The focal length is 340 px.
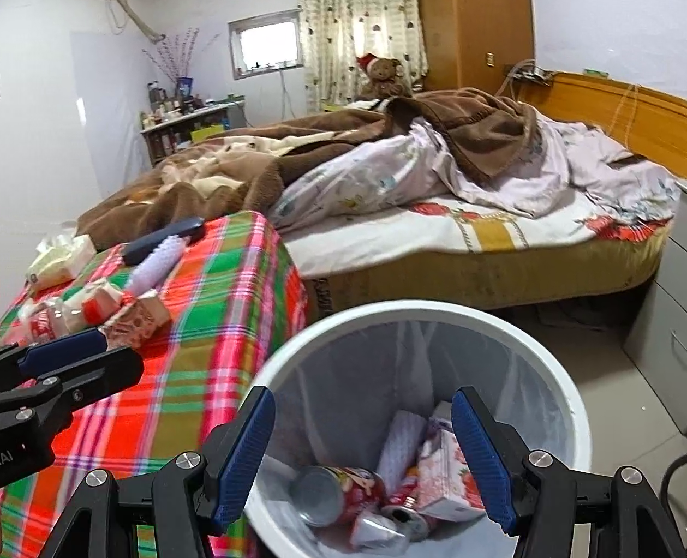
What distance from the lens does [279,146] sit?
3.523 ft

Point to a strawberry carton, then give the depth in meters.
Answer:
(444,472), 0.223 meters

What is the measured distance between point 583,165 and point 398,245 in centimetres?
75.6

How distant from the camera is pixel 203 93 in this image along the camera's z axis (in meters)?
2.25

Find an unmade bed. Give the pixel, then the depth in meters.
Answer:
(450,221), 0.675 meters

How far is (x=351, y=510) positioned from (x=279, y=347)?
18.6cm

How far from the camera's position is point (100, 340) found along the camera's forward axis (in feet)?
0.51

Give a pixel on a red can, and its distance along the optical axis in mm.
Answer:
(335,493), 213 mm

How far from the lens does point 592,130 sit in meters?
1.02

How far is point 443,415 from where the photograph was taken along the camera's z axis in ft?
0.96

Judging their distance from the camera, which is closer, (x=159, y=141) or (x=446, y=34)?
(x=446, y=34)

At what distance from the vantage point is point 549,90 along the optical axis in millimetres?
1372

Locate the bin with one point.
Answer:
(423, 311)

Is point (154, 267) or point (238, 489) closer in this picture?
point (238, 489)

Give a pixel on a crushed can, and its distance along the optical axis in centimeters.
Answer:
(414, 526), 21.9 centimeters

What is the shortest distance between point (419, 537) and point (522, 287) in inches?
22.68

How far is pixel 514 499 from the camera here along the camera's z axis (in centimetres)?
5.7

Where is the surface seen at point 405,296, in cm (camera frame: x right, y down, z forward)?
(12.1, 3.4, 64.9)

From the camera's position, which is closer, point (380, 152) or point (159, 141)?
point (380, 152)

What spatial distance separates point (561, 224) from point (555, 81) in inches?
51.57

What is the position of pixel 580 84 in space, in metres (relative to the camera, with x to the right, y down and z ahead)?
(1.115, -0.984, 1.115)

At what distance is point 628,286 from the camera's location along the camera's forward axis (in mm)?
638
